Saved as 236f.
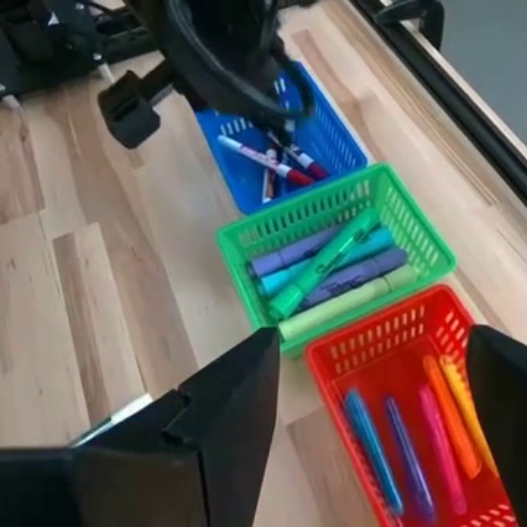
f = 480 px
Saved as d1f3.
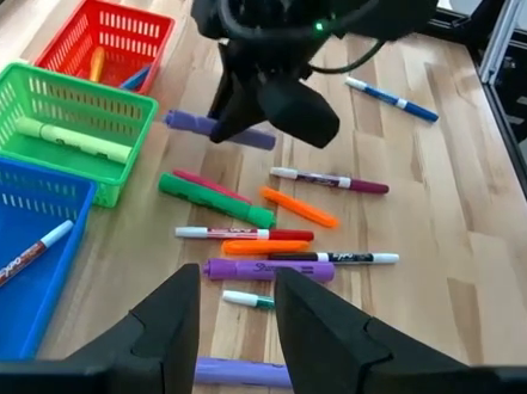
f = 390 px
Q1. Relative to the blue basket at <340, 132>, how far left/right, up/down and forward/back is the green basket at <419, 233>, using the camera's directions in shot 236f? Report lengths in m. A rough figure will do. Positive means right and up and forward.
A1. +0.06, -0.09, -0.04

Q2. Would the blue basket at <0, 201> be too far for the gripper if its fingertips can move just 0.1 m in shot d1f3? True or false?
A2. True.

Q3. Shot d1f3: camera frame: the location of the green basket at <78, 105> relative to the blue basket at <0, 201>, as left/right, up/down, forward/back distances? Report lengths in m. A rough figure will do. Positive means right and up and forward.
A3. +0.05, +0.10, +0.05

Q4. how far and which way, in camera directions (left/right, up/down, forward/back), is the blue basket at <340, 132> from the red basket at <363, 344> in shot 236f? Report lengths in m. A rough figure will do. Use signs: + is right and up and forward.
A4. -0.02, +0.17, +0.07

